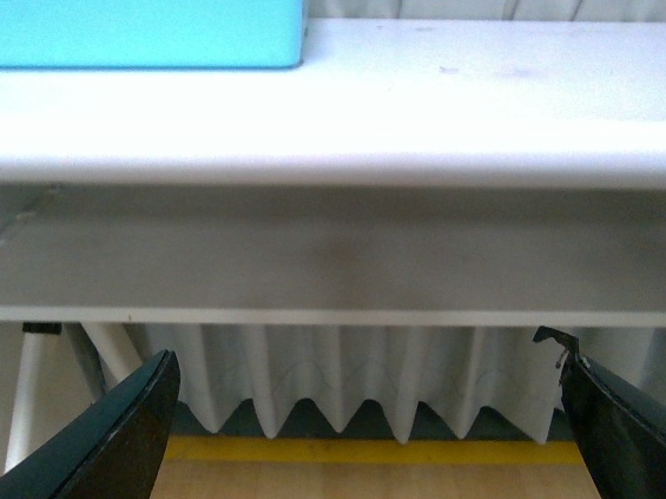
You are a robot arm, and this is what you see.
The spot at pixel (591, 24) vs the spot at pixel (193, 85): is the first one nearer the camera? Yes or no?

no

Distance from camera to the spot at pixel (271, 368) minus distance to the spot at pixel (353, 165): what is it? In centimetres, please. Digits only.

61

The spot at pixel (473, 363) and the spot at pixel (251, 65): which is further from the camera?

spot at pixel (473, 363)

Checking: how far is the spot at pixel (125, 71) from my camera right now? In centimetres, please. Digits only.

30

